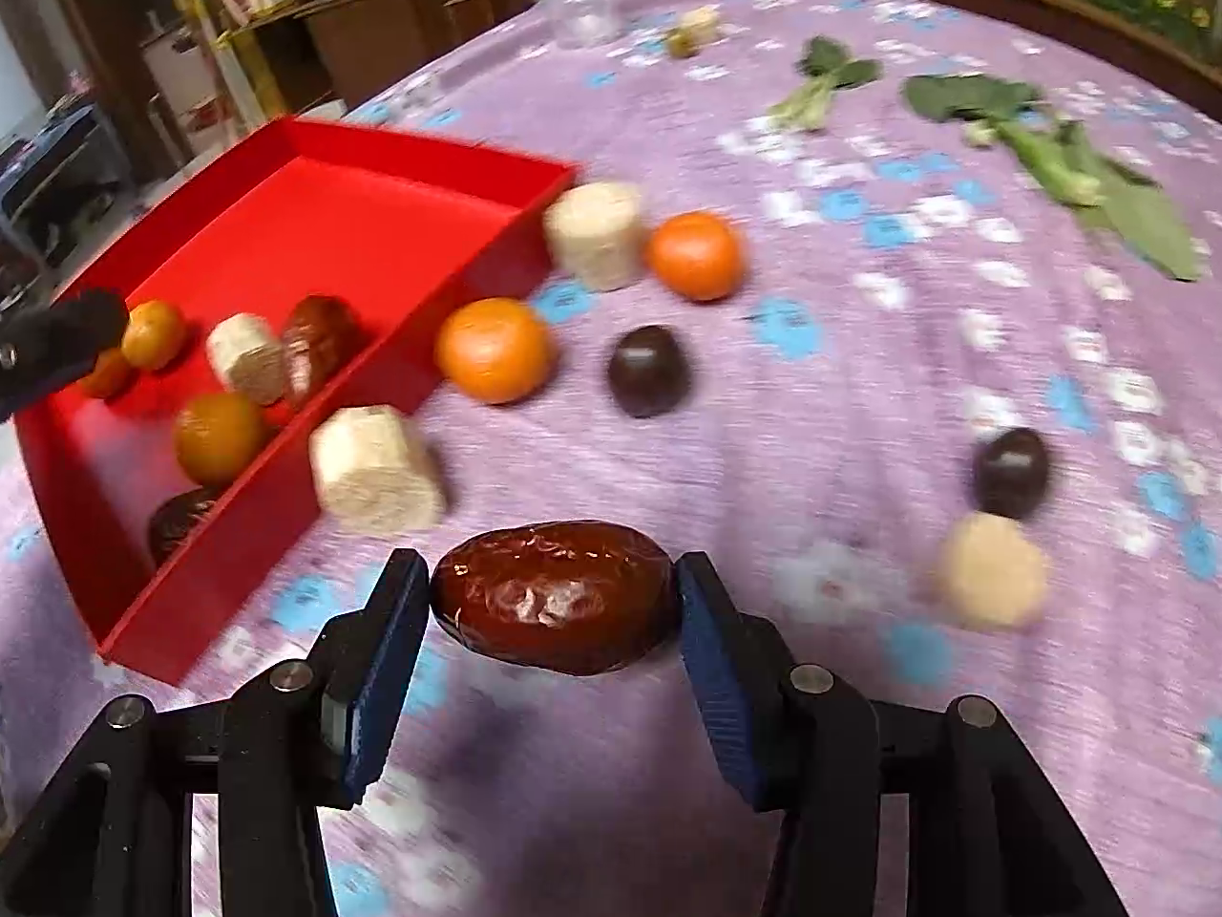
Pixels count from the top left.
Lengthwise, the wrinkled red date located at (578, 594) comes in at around 0.05 m.
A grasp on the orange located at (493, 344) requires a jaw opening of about 0.03 m.
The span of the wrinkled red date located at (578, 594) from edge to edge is 0.03 m.
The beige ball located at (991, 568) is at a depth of 0.11 m.
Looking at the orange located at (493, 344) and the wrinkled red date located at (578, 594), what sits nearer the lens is the wrinkled red date.
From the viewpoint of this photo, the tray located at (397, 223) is 0.26 m away.
